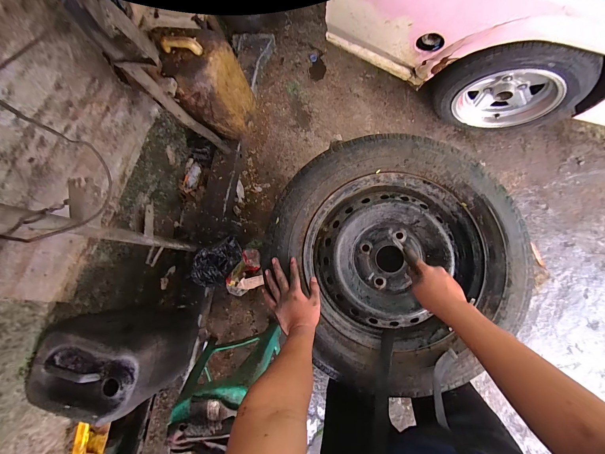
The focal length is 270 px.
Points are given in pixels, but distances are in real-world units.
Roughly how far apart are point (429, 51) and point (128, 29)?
90.9cm

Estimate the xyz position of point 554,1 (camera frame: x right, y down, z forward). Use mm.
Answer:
(640, -573, 685)

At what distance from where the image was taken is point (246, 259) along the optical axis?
1.20 meters

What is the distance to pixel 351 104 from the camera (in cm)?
130.8

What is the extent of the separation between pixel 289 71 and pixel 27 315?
4.398ft

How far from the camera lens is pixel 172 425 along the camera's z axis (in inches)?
28.66

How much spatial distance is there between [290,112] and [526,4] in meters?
0.88

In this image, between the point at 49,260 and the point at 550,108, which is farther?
the point at 550,108

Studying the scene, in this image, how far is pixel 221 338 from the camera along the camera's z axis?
1206 mm

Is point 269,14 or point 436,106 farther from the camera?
point 269,14

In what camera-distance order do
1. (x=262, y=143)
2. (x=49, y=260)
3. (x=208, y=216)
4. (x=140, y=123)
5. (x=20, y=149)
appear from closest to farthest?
(x=20, y=149), (x=49, y=260), (x=140, y=123), (x=208, y=216), (x=262, y=143)

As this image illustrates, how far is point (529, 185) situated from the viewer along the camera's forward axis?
1240mm

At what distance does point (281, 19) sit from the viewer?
1.34 metres

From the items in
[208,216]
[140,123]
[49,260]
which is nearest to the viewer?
[49,260]

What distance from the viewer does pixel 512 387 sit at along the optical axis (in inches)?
13.91

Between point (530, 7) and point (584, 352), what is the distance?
1.34 meters

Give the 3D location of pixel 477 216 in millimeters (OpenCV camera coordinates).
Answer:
(372, -23, 572)

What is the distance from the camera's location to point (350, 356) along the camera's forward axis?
565 millimetres

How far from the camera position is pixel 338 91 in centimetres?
131.1

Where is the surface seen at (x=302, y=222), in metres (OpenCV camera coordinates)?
(0.000, -0.009, 0.612)

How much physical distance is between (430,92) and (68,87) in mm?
1210

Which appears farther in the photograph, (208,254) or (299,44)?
(299,44)

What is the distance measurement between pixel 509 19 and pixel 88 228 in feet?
4.01
